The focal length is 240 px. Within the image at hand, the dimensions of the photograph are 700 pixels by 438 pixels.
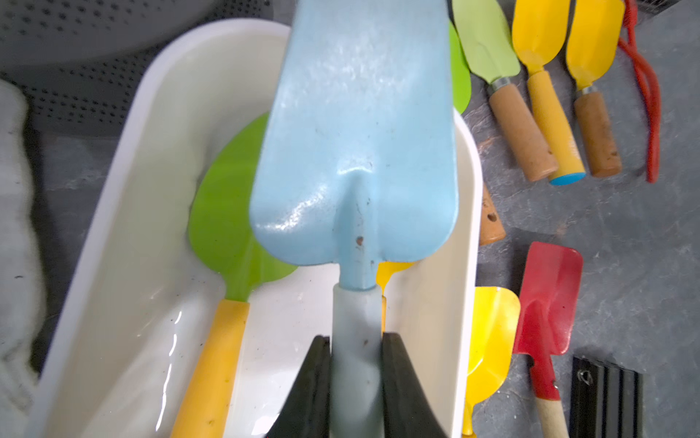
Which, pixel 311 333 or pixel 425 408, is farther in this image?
pixel 311 333

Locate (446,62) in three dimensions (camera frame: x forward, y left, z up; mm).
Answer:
(87, -33, 50)

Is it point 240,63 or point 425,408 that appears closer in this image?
point 425,408

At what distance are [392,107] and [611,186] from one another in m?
0.329

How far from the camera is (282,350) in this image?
15.8 cm

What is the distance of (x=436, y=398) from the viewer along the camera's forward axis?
0.129 meters

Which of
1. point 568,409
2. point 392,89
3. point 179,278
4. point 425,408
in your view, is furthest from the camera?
point 568,409

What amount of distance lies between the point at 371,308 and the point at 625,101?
41.4cm

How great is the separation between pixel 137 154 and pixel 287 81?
63 mm

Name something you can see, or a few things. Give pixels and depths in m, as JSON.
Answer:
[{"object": "storage box", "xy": [151, 182], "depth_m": 0.101}]

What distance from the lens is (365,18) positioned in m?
0.086

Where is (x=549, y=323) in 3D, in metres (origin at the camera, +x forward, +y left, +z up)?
(0.219, -0.175, -0.093)

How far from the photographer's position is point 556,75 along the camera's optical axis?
10.31 inches

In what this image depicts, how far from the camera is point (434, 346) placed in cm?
13.7

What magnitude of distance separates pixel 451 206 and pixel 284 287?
12.1cm

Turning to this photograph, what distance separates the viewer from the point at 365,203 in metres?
0.079

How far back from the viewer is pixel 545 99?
0.755ft

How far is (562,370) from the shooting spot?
0.224 m
